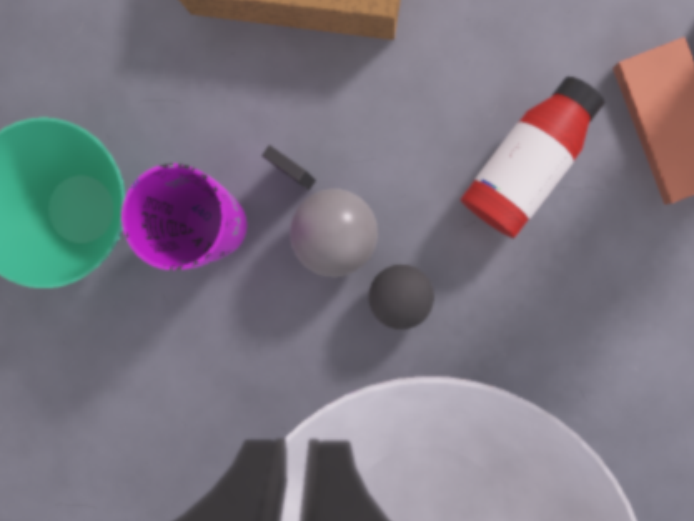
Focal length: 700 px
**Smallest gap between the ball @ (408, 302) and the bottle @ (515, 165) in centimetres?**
5.2 cm

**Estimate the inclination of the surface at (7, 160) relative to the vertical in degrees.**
26 degrees

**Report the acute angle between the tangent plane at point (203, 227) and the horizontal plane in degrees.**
0 degrees

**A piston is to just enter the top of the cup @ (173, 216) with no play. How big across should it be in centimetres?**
5.6 cm

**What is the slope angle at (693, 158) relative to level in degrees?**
0 degrees

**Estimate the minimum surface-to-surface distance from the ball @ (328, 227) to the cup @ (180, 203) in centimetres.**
3.1 cm

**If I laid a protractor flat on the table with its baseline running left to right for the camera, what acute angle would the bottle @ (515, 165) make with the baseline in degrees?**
53 degrees

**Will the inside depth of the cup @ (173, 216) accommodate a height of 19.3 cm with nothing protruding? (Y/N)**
N

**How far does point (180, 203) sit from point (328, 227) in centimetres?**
11.0 cm

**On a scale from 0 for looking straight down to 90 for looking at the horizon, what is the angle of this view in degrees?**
4 degrees

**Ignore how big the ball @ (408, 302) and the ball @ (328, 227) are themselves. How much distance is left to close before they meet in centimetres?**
1.1 cm

